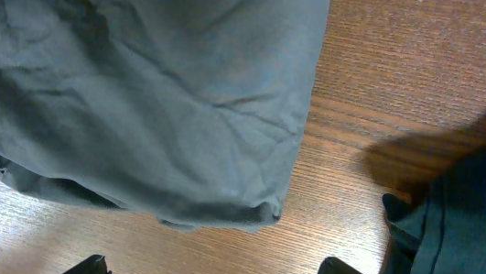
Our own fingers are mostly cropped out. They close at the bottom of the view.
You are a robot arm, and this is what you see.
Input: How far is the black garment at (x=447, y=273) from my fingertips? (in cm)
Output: Approximately 16.5 centimetres.
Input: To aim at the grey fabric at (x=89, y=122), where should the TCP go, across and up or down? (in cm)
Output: 9.5 centimetres to the left, 0.6 centimetres up.
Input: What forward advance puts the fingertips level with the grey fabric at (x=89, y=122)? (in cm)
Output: Approximately 14.5 centimetres.
